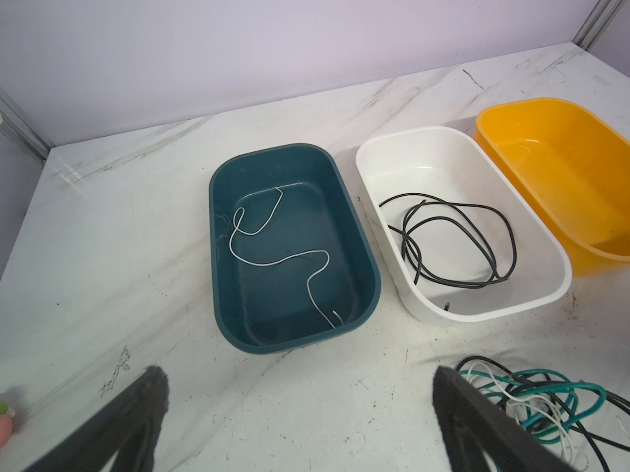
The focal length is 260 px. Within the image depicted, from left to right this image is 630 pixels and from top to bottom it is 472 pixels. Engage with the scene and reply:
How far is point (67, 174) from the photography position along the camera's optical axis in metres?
0.438

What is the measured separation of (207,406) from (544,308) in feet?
1.247

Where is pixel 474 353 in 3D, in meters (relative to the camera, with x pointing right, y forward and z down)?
(0.166, 0.289, 0.115)

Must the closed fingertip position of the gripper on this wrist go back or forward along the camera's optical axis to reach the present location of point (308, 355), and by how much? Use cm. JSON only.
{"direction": "forward", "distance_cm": 19.5}

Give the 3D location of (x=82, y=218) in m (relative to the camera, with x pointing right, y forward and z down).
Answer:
(-0.355, 0.388, -0.026)

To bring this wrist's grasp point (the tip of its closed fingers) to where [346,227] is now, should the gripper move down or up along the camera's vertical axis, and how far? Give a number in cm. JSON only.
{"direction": "up", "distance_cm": 5.9}

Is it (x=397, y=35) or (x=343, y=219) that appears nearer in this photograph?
(x=343, y=219)

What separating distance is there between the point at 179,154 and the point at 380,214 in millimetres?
366

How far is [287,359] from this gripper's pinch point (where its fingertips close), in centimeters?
20.8

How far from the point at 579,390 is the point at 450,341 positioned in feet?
0.383

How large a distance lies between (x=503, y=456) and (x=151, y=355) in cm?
32.7

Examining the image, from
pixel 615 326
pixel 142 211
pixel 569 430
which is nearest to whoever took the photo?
pixel 569 430

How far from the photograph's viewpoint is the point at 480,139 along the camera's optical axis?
0.370 m

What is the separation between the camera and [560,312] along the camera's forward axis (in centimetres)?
31.0

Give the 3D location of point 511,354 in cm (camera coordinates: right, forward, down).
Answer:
(20.4, 28.8, 11.5)

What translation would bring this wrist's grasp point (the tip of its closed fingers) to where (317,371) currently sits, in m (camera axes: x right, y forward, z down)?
(0.007, 0.186, 0.084)

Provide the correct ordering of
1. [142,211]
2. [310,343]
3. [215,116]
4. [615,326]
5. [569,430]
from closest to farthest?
[310,343]
[569,430]
[615,326]
[142,211]
[215,116]

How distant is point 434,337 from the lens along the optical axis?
0.975ft

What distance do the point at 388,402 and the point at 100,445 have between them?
263mm

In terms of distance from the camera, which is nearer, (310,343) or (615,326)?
(310,343)

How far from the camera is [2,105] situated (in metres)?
0.420

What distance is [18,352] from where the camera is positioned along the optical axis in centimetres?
29.3

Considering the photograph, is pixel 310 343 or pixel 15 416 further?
pixel 15 416

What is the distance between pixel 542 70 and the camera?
0.559 metres

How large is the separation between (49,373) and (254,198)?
30.1 centimetres

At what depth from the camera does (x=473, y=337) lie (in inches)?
11.69

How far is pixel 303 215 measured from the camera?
376 millimetres
